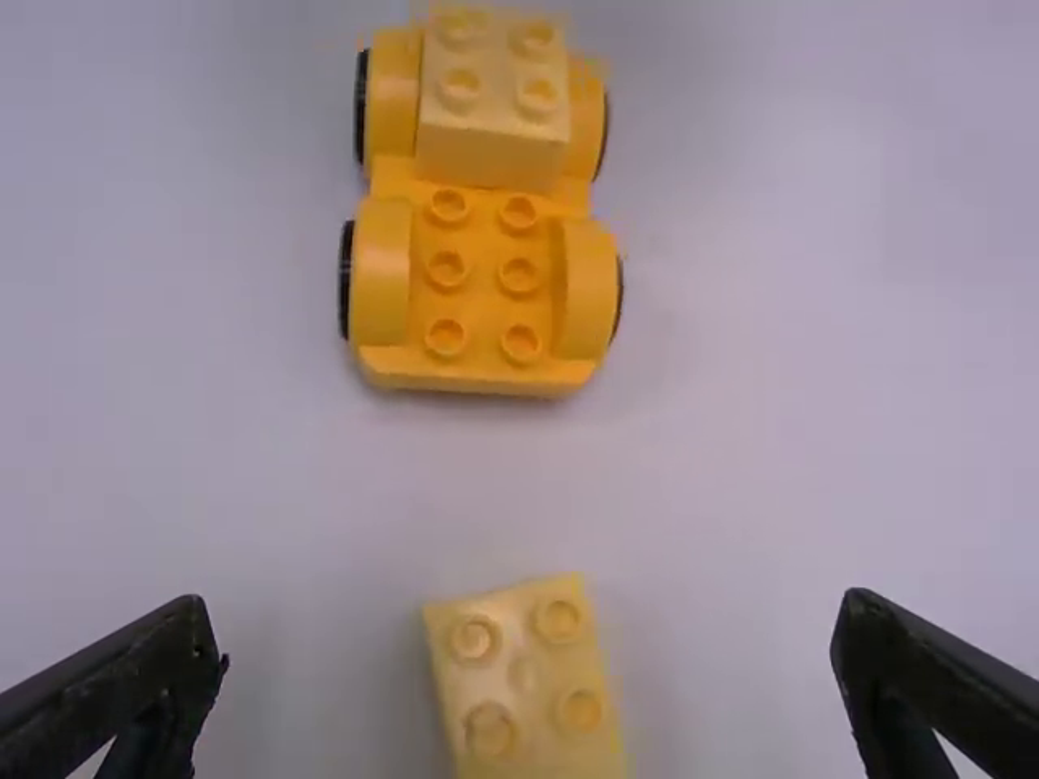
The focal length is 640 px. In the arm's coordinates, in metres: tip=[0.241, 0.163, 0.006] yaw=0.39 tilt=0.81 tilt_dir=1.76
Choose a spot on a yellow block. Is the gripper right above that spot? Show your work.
Yellow block: at (517, 658)
Going straight down, the gripper lands at: (496, 628)
Offset right in the picture ≈ 0.003 m
Offset up in the picture ≈ -0.006 m
Picture right, in the arm's axes = (cos(yaw), sin(yaw)) = (cos(0.39), sin(0.39)) = (0.925, 0.380)
Picture up, in the arm's axes = (-sin(yaw), cos(yaw)) = (-0.380, 0.925)
Move = offset right × picture right + offset up × picture up = 0.003 × (0.925, 0.380) + (-0.006) × (-0.380, 0.925) = (0.005, -0.004) m
New position = tip + move = (0.241, 0.163) + (0.005, -0.004) = (0.246, 0.159) m
Length of the move = √(0.005² + (-0.004)²) = 0.006 m
Lined up (within 0.02 m)? 0.006 < 0.02, so yes
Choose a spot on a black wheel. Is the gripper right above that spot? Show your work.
Black wheel: at (348, 228)
Going straight down, the gripper lands at: (496, 628)
Offset right in the picture ≈ -0.034 m
Offset up in the picture ≈ 0.078 m
Picture right, in the arm's axes = (cos(yaw), sin(yaw)) = (cos(0.39), sin(0.39)) = (0.925, 0.380)
Picture up, in the arm's axes = (-sin(yaw), cos(yaw)) = (-0.380, 0.925)
Move = offset right × picture right + offset up × picture up = -0.034 × (0.925, 0.380) + 0.078 × (-0.380, 0.925) = (-0.061, 0.059) m
New position = tip + move = (0.241, 0.163) + (-0.061, 0.059) = (0.180, 0.222) m
Length of the move = √((-0.061)² + 0.059²) = 0.085 m
Lined up (within 0.02 m)? 0.085 ≥ 0.02, so no
